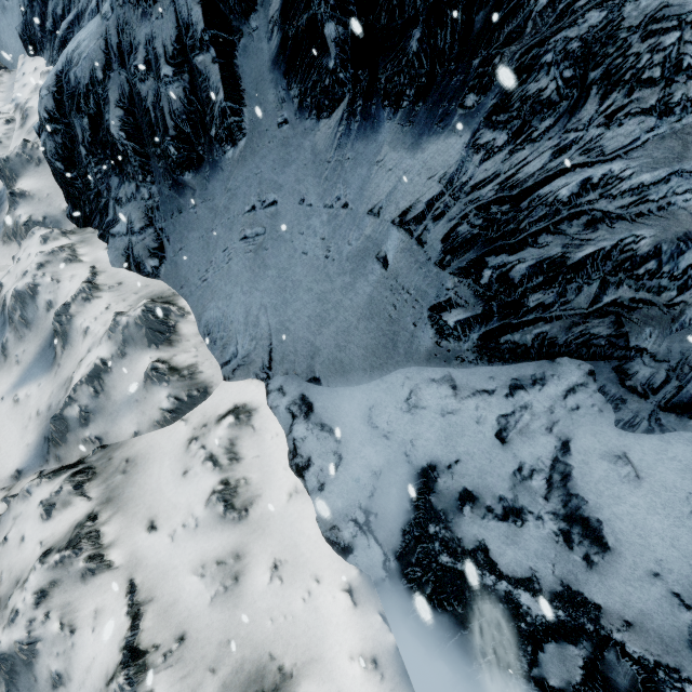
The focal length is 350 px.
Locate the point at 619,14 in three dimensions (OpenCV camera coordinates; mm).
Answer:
(2085, -2531, 2643)

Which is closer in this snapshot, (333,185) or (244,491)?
(244,491)

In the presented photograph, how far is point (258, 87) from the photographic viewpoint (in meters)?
5.11

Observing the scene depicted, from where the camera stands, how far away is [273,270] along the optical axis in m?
4.66

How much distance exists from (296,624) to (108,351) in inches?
158

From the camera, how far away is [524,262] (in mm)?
3070

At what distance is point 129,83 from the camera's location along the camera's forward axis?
230 inches

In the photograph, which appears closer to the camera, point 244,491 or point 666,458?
point 666,458

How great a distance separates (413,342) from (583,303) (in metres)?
1.58

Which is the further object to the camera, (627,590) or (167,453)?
(167,453)

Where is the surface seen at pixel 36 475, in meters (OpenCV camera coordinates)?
(-4.18, 1.74, 4.67)

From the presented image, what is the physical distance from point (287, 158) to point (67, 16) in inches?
475

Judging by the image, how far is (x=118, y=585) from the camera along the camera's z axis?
11.1 feet

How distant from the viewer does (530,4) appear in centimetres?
309

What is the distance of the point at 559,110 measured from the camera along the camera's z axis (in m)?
2.96

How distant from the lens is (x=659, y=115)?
8.46 feet

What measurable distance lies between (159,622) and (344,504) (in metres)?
1.97

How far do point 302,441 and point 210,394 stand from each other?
59.8 inches

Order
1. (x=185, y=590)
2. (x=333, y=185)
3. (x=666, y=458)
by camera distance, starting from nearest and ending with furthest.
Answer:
(x=666, y=458) < (x=185, y=590) < (x=333, y=185)

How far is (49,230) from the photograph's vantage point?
6199mm

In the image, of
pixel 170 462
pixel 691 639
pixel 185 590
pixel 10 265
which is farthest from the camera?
pixel 10 265

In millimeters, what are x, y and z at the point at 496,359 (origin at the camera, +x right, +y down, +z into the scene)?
(1521, 136, 3488)

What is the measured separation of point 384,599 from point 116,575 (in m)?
2.65
